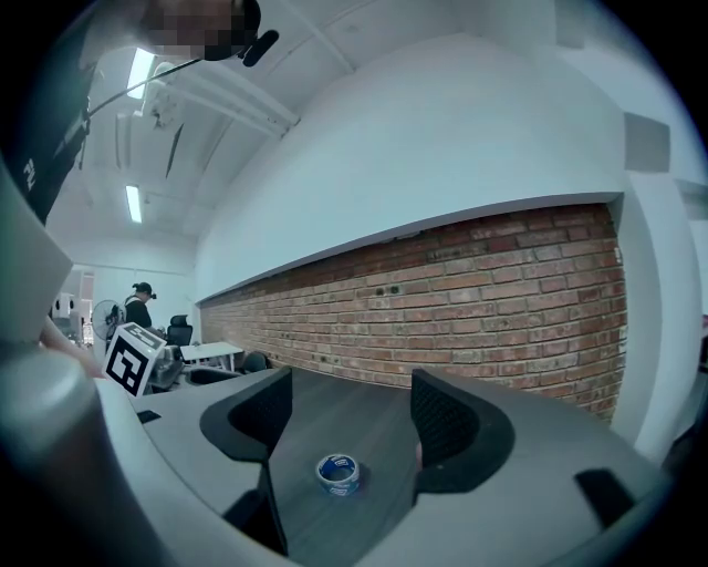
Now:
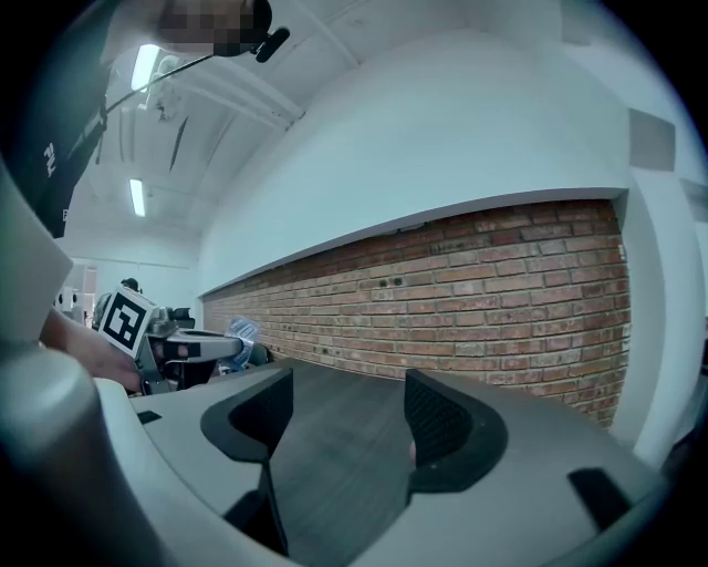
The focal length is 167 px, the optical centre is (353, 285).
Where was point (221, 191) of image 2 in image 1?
[217, 197]
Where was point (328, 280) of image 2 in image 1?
[325, 288]
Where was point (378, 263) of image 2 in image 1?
[375, 271]
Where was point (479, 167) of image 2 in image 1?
[474, 175]
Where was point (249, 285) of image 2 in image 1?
[246, 292]
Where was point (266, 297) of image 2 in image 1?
[263, 304]
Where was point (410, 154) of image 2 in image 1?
[406, 162]
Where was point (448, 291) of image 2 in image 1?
[445, 299]
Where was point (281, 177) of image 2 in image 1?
[277, 185]
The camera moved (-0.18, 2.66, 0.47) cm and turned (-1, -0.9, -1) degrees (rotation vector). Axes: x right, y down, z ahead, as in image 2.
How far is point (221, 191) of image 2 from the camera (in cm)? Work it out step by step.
In image 1: (217, 197)
Lens distortion: too large to triangulate
Depth by eye ~ 209.8 cm
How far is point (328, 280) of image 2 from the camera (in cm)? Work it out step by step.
In image 1: (325, 288)
Lens distortion: small
With the camera's turn undone = (325, 288) rotated by (1, 0.9, 1) degrees = (328, 285)
Shift in y = 285 - 280 = 5 px, too small to triangulate
Depth by eye ~ 94.8 cm
